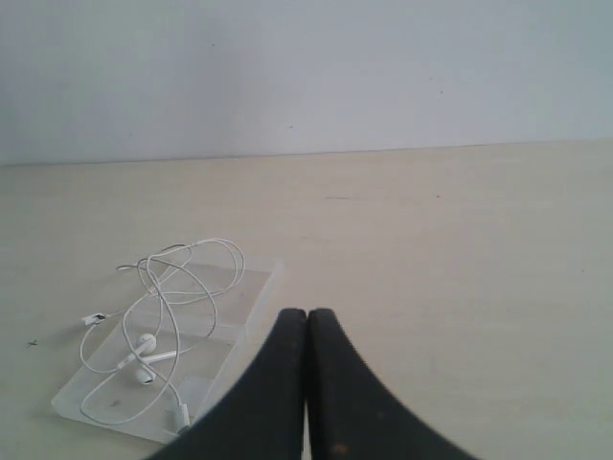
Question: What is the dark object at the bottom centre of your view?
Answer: your gripper

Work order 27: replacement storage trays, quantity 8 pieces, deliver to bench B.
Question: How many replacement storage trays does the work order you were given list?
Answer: The work order lists 8 pieces.

Question: Depth-wise, the surface at column 345, row 182 or the point at column 248, row 288: which comes first?
Answer: In the comparison between the surface at column 345, row 182 and the point at column 248, row 288, the closer to the camera is the point at column 248, row 288.

Question: Estimate how far from the lens the surface at column 100, row 253 is. Report lengths in m.
Answer: The range from the camera to the surface at column 100, row 253 is 0.523 metres.

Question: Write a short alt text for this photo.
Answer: A tangled white cable lies in a shallow translucent tray on a light wooden surface, with a black gripper in front.

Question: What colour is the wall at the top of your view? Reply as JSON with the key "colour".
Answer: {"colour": "white"}

